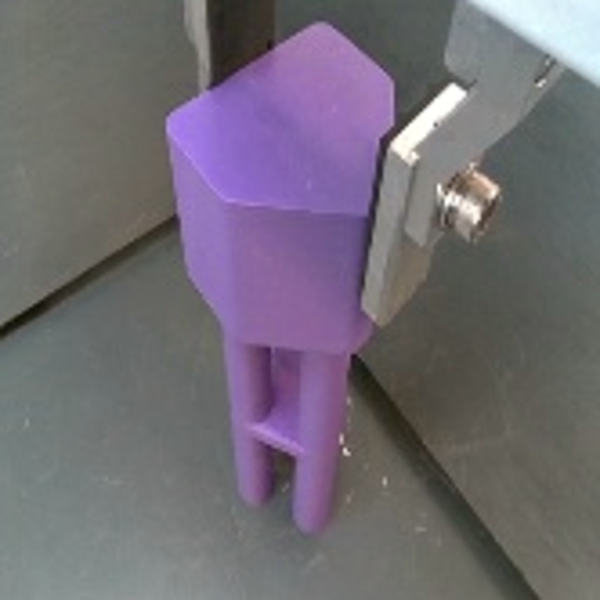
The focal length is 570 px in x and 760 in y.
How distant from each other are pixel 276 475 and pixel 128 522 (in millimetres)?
67

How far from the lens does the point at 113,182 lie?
302mm

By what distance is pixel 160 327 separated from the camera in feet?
0.959

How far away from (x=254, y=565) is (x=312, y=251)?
0.460ft

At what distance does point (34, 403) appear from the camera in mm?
268

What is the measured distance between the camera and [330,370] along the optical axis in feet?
0.564

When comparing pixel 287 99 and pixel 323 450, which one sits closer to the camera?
pixel 287 99

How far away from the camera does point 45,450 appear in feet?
0.840

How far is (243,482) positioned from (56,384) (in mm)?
106

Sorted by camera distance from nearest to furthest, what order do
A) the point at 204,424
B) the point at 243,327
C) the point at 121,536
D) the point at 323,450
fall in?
the point at 243,327 < the point at 323,450 < the point at 121,536 < the point at 204,424

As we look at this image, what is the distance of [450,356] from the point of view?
250 millimetres

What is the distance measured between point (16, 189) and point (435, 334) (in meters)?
0.212

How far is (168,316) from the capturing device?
0.968ft

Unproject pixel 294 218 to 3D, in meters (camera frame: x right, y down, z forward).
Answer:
(-0.001, -0.014, 0.128)

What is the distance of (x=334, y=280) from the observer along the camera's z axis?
136 millimetres

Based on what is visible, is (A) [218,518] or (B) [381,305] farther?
(A) [218,518]

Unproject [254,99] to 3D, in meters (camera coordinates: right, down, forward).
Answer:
(-0.012, -0.038, 0.145)

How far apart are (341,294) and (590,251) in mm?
135

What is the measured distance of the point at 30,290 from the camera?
28.5 cm

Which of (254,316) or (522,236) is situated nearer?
(254,316)

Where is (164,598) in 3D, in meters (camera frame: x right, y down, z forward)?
(-0.056, 0.092, 0.228)

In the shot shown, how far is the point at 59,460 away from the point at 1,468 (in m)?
0.026

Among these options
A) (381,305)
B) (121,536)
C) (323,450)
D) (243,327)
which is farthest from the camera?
(121,536)
